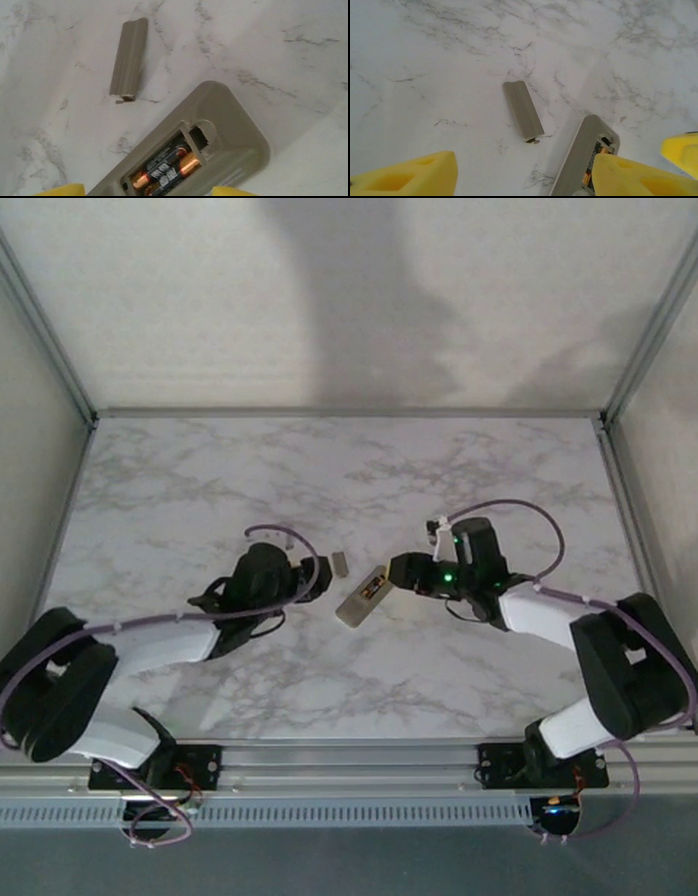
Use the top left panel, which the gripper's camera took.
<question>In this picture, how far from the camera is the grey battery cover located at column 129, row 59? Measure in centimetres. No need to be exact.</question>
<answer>about 20 cm</answer>
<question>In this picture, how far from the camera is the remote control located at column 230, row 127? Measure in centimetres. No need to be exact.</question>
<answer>about 13 cm</answer>
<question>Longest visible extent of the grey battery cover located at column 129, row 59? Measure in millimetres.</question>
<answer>about 58 mm</answer>
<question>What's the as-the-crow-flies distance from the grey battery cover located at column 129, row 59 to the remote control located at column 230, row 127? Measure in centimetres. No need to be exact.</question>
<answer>about 9 cm</answer>
